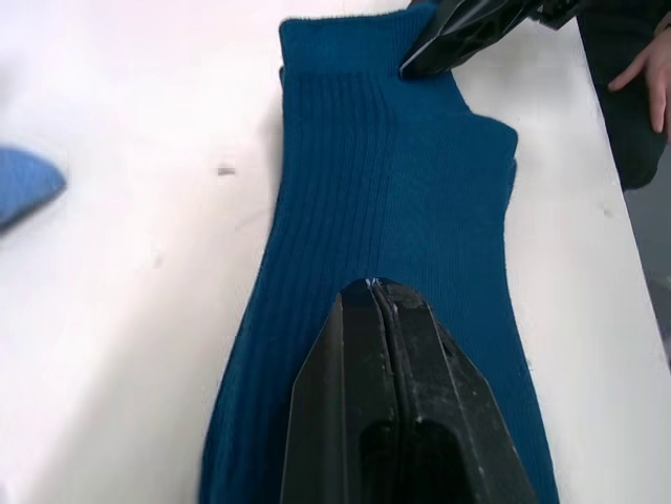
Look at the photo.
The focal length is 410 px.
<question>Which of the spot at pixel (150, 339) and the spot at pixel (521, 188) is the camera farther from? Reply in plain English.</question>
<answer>The farther one is the spot at pixel (521, 188).</answer>
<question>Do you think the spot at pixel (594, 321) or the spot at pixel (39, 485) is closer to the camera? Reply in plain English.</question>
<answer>Pretty sure it's the spot at pixel (39, 485).</answer>
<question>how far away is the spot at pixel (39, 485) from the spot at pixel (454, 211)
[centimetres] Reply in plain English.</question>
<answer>Looks like 12.7cm.</answer>
